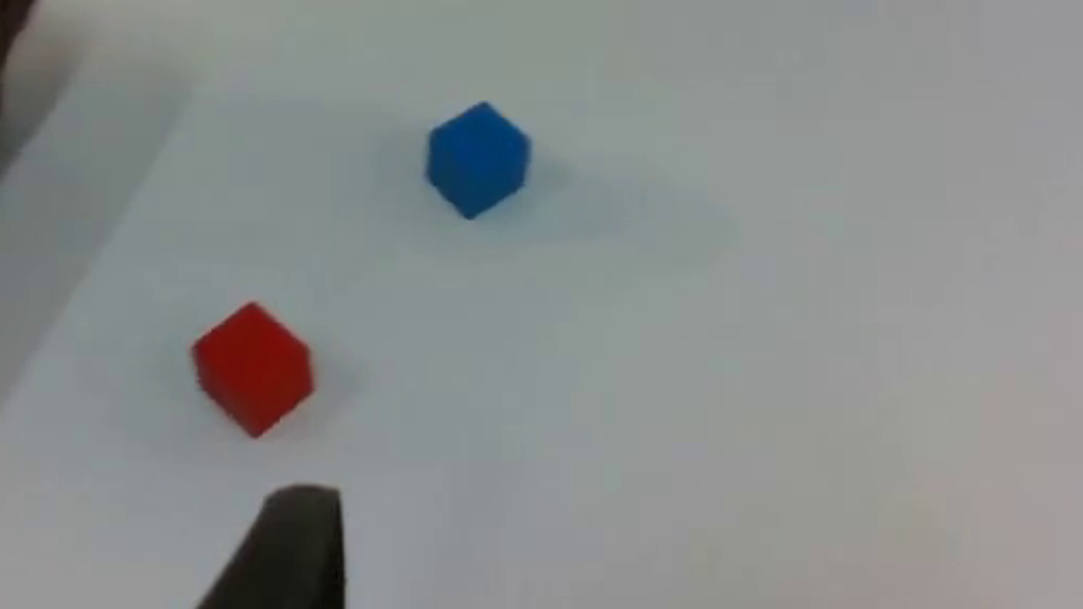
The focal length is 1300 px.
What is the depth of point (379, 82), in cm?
55.6
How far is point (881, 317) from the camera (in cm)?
47.1
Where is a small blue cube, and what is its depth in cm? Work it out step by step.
Location: (477, 152)
Edge pixels: (441, 193), (512, 122)
Size in pixels = √((512 - 441)² + (193 - 122)²) = 100 px
Real size ≈ 3.9 cm
Distance = focal length · real size / size in pixels = 1300 · 3.9 / 100 = 50.7 cm
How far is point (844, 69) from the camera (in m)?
0.56
